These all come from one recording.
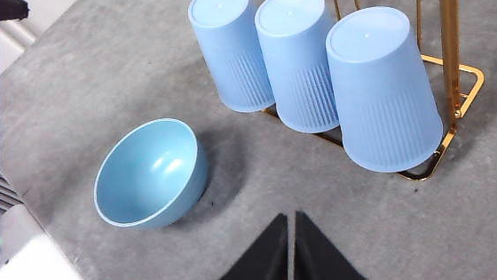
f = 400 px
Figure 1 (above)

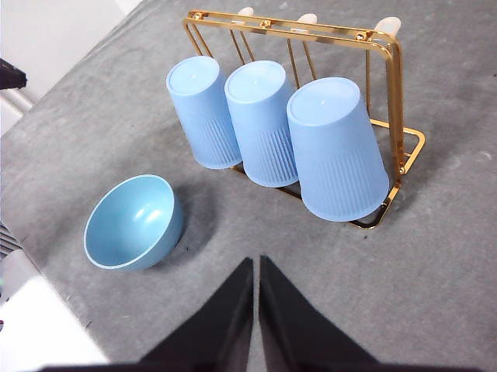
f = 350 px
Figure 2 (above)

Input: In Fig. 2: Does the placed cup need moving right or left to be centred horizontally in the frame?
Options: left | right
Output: left
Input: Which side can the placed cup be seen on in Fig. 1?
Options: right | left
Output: right
